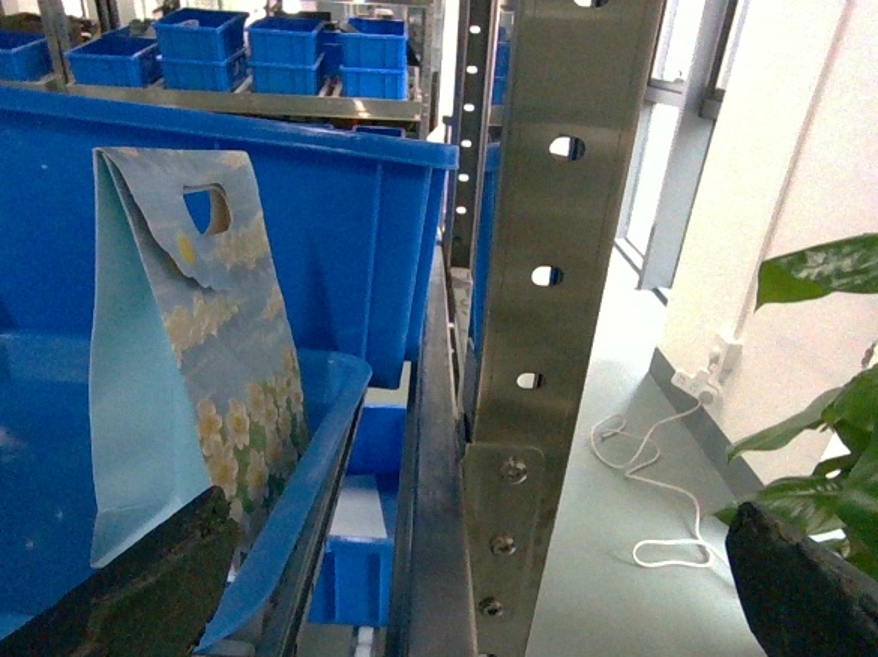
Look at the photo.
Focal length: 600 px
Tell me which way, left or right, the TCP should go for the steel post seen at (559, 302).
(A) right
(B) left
(A)
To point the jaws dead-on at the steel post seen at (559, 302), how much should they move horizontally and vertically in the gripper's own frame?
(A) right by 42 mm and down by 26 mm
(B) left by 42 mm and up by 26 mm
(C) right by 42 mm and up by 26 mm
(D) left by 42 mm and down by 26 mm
(A)
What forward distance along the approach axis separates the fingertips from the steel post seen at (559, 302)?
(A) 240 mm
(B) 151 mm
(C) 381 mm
(B)
